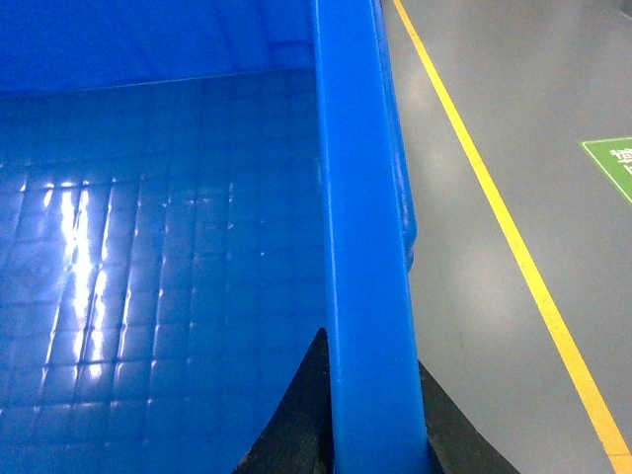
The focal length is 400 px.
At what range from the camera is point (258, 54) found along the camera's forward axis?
10.89 inches

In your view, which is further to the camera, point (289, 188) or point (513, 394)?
point (513, 394)

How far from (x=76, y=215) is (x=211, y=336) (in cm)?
13.3

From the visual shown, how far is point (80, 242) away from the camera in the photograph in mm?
264

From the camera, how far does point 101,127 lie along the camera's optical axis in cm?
29.2

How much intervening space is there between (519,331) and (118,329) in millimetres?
1260

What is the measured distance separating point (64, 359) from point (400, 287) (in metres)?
0.244

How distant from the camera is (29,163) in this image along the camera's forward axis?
0.944 ft

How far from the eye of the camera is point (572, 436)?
1074mm

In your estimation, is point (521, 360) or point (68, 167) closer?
point (68, 167)

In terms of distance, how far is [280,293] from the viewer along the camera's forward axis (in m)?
0.237

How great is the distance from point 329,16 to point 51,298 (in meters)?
0.251

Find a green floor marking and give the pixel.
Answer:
(612, 164)

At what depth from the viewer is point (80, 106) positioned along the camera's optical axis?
300 mm

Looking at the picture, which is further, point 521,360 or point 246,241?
point 521,360

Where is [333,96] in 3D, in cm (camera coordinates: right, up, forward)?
(0.2, 3.4, 9.0)

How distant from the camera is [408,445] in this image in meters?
0.066

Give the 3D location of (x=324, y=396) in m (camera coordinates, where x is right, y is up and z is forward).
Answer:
(0.000, -0.028, 0.073)
